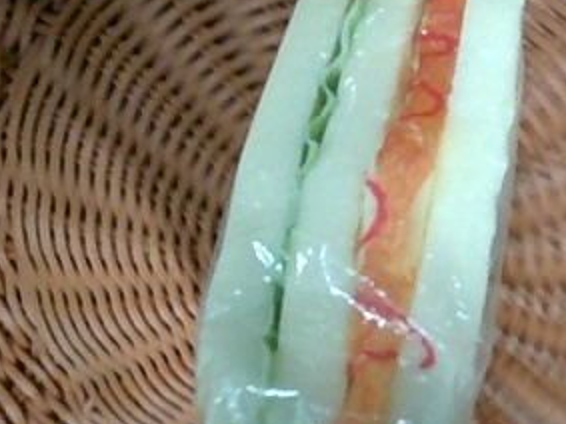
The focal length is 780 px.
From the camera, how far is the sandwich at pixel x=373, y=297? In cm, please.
13.0 cm
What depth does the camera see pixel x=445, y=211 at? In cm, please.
13.4 cm
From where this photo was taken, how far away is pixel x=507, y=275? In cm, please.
21.8 cm
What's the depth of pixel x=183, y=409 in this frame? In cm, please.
26.0 cm
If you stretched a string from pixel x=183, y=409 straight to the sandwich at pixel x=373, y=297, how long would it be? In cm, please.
14.7 cm
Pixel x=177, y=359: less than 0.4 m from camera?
yes
